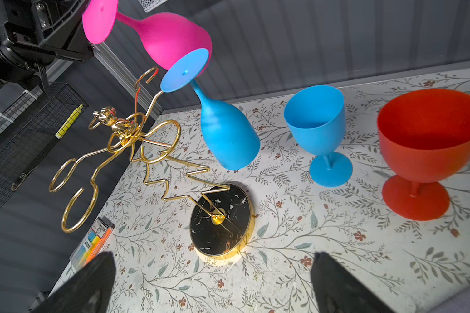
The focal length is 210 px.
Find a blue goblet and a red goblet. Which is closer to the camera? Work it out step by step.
Blue goblet: at (315, 109), depth ≈ 35.4 cm
Red goblet: at (433, 123), depth ≈ 25.3 cm
Depths: 25.3 < 35.4
Closer: red goblet
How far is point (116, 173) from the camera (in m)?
0.865
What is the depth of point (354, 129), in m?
0.435
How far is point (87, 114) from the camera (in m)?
0.783
